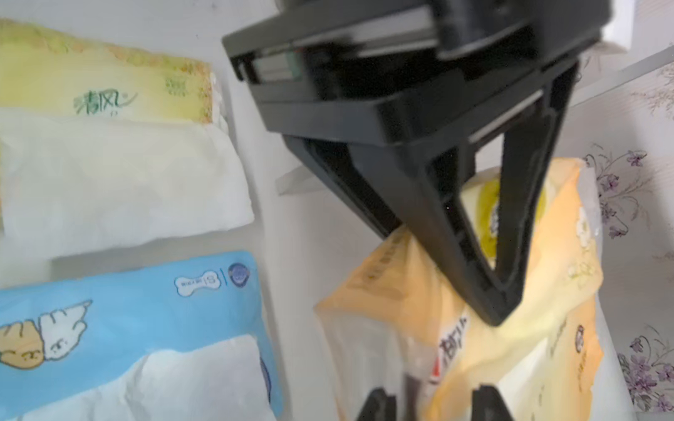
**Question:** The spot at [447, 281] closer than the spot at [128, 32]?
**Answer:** Yes

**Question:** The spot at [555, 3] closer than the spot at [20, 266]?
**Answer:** Yes

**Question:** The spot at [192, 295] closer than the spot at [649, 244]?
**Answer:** Yes

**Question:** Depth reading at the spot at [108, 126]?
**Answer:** 28 centimeters

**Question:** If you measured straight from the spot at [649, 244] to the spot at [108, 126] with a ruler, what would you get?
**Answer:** 59 centimeters

